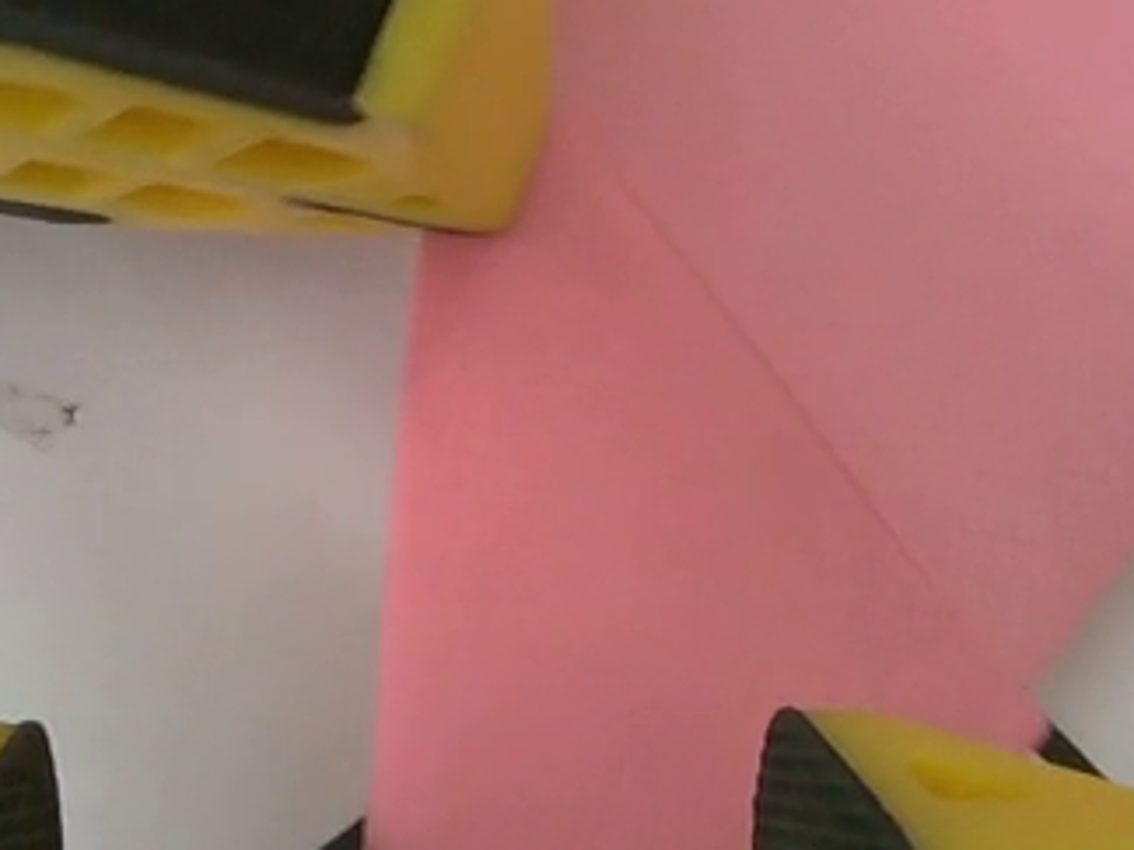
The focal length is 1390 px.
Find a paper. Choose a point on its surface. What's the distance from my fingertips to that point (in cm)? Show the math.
Where the fingertips would meet: pixel (411, 794), depth ≈ 9.3 cm
Paper: pixel (946, 201), depth ≈ 17.3 cm
Ahead = object depth − fingertip depth = 17.3 − 9.3 = 8.0 cm
Right of the fingertips ≈ 6.9 cm
Down from the fingertips ≈ -4.5 cm
Straight-line distance = √(ahead² + right² + down²) = √(8.0² + 6.9² + (-4.5)²) = 11.5 cm
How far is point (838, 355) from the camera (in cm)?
16.2
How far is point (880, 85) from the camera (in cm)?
18.2
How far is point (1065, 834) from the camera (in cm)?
7.1
